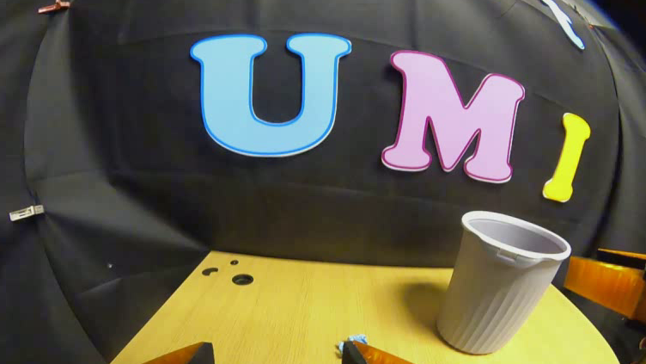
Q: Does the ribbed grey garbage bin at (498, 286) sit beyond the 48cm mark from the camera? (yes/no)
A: no
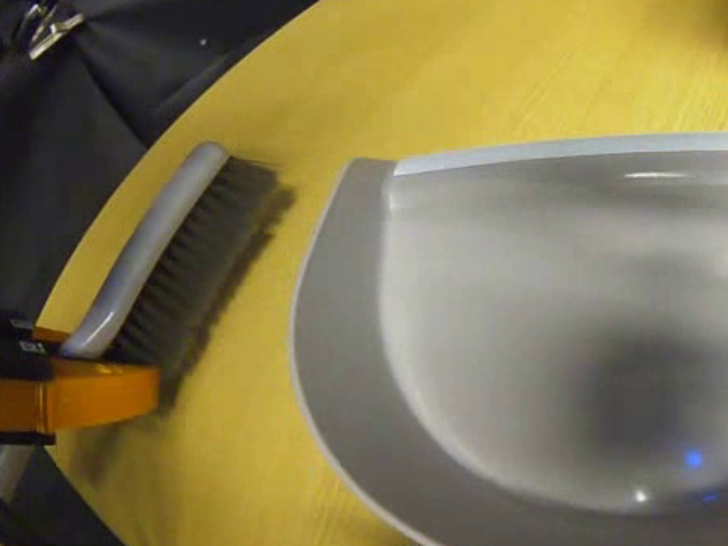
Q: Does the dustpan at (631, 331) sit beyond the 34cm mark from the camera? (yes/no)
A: no
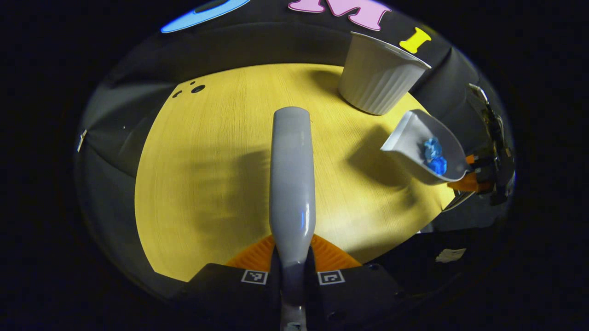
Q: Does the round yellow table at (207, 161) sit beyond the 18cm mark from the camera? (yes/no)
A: yes
